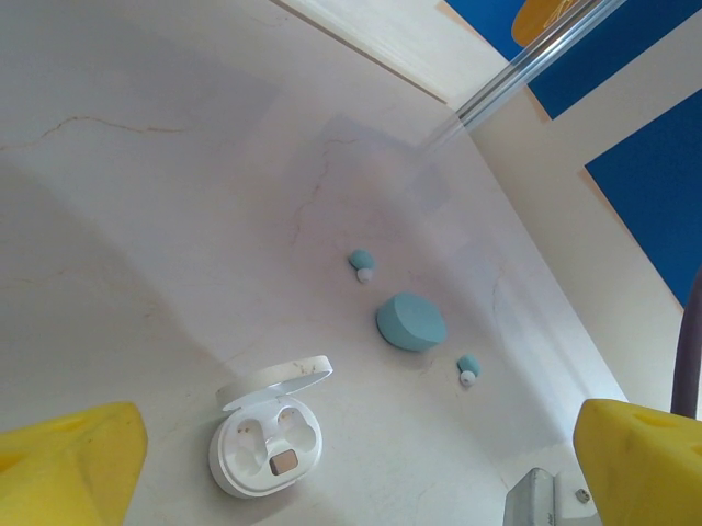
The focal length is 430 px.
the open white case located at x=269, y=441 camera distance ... 204 mm
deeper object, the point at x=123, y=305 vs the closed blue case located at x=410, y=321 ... the closed blue case located at x=410, y=321
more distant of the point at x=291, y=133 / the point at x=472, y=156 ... the point at x=472, y=156
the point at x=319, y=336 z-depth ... 289 mm
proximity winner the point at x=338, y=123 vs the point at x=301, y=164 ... the point at x=301, y=164
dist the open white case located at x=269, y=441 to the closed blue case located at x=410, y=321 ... 153 mm
